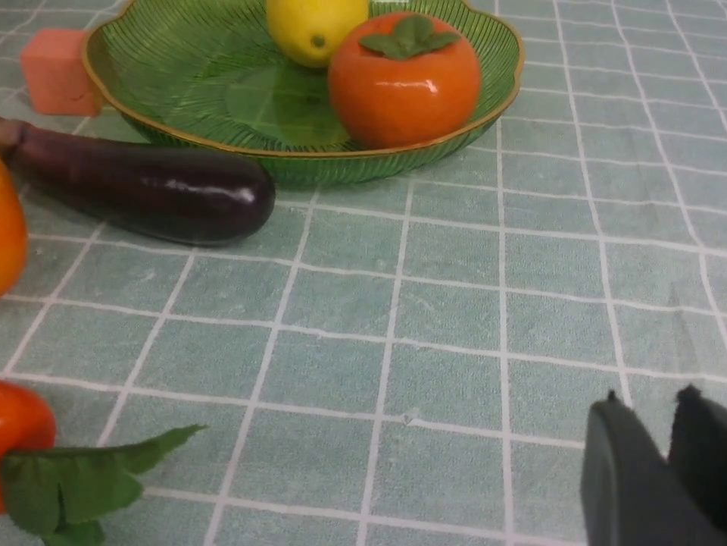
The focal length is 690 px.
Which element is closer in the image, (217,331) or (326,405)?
(326,405)

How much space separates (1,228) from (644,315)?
0.872ft

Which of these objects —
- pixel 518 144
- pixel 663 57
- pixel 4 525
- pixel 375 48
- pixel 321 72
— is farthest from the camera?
pixel 663 57

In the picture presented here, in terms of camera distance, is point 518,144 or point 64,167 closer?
point 64,167

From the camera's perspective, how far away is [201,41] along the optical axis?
0.466 m

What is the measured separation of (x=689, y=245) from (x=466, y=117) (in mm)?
130

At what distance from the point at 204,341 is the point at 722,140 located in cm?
33.0

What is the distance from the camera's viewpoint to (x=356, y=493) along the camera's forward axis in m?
0.232

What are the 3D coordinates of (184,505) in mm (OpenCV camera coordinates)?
(-59, 76, 227)

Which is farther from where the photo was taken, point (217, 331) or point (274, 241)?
point (274, 241)

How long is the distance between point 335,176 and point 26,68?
0.191m

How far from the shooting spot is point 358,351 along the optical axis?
279 mm

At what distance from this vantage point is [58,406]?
0.839 ft

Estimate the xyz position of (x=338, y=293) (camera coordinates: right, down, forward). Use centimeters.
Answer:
(-1.1, 0.9, 30.4)

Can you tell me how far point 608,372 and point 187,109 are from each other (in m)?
0.282

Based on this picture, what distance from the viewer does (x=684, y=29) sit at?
0.535m

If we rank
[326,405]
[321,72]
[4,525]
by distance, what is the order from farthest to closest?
1. [321,72]
2. [326,405]
3. [4,525]

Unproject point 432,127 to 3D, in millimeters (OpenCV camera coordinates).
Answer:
(35, -74, 352)

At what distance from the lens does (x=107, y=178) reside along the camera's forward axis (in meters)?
0.310

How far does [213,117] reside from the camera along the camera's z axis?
41.0 centimetres

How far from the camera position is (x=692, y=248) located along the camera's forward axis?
33.4cm

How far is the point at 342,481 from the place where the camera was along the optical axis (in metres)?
0.235

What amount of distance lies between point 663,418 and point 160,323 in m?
0.203
